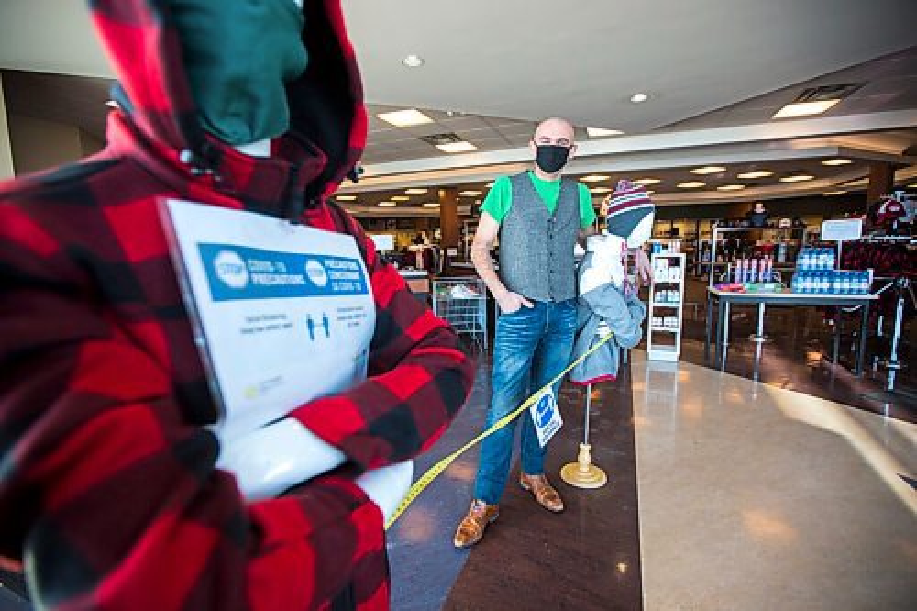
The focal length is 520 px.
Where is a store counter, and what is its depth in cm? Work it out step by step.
Location: (776, 299)
Opposite edges: (707, 320), (868, 314)
Apparent span = √((868 − 707)² + (320 − 314)²) = 161 px
True span ≈ 139.9 cm
Depth = focal length × true span ÷ apparent span = 520 × 139.9 ÷ 161 = 451.9 cm
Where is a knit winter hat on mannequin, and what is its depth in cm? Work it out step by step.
Location: (626, 208)
Opposite edges: (611, 233), (640, 188)
Apparent span = √((640 − 611)² + (233 − 188)²) = 54 px
True span ≈ 20.9 cm
Depth = focal length × true span ÷ apparent span = 520 × 20.9 ÷ 54 = 201.3 cm
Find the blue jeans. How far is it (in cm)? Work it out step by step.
Location: (518, 380)
Opposite edges: (488, 503), (547, 303)
Apparent span = √((547 − 488)² + (503 − 303)²) = 209 px
True span ≈ 78.0 cm
Depth = focal length × true span ÷ apparent span = 520 × 78.0 ÷ 209 = 194.1 cm
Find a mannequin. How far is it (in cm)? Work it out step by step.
Location: (611, 287)
Opposite edges: (593, 382), (629, 184)
Apparent span = √((629 − 593)² + (382 − 184)²) = 201 px
True span ≈ 77.6 cm
Depth = focal length × true span ÷ apparent span = 520 × 77.6 ÷ 201 = 200.8 cm
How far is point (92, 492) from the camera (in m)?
0.58
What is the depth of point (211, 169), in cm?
73.8
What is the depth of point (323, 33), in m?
0.91
